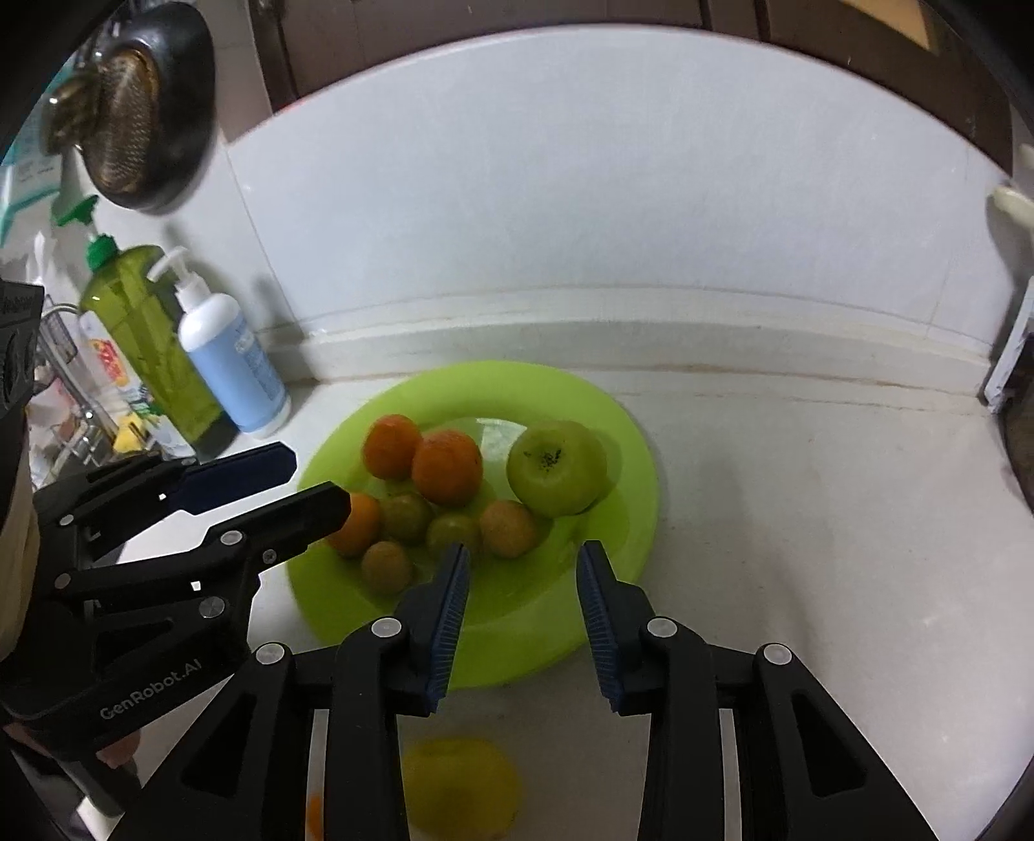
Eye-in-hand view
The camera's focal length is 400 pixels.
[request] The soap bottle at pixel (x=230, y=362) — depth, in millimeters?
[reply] 248 mm, roughly.
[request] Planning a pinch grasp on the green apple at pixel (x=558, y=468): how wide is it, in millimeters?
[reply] I'd estimate 50 mm.
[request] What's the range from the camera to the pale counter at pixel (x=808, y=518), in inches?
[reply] 7.4 in from the camera.
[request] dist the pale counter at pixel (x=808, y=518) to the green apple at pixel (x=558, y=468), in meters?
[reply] About 0.155 m.
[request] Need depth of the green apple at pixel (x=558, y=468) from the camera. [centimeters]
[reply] Looks like 18.4 cm.
